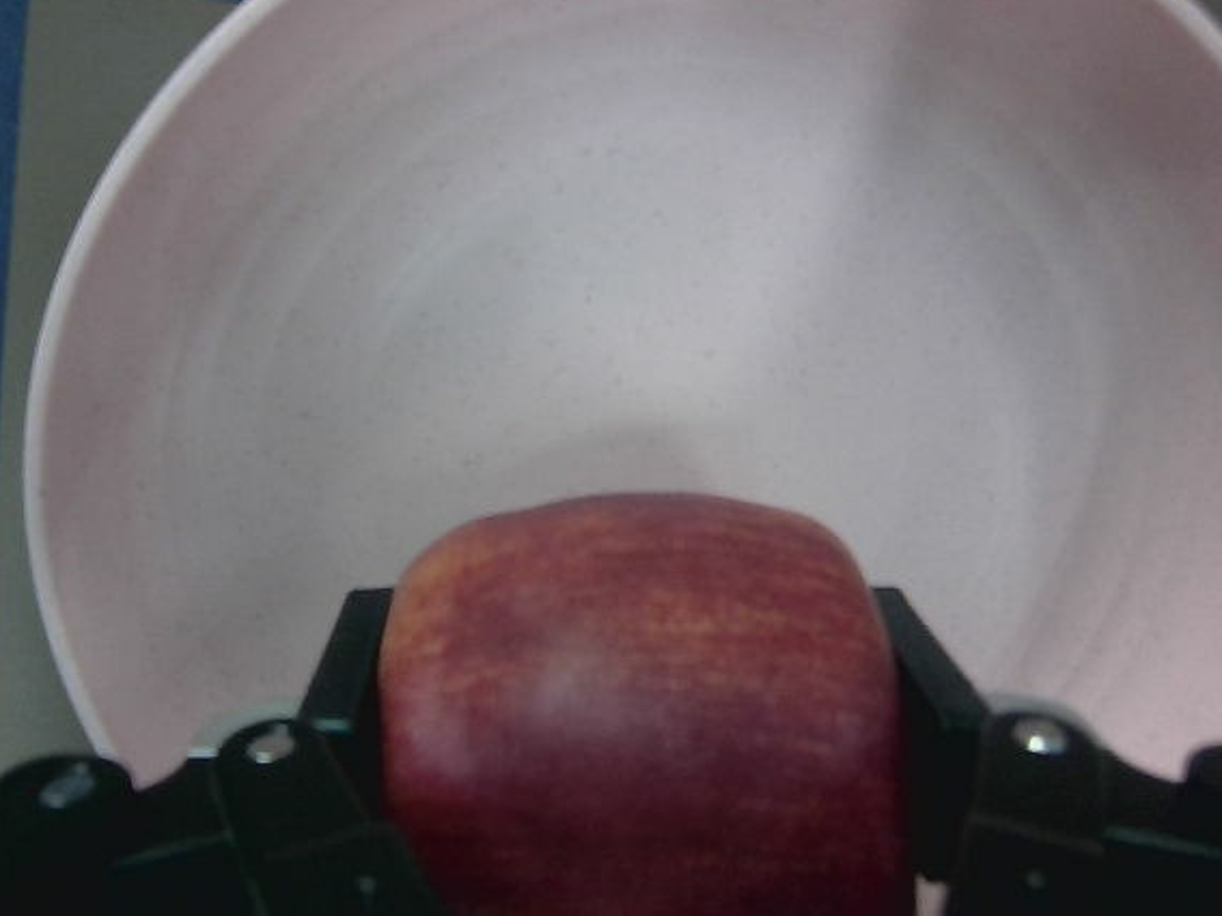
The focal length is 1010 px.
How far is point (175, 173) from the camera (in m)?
0.141
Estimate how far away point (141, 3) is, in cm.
15.5
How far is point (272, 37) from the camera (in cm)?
13.3
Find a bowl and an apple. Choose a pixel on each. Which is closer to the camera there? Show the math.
Bowl: pixel (787, 195), depth ≈ 15.9 cm
Apple: pixel (641, 712), depth ≈ 11.3 cm
Depths: 11.3 < 15.9
Closer to the camera: apple
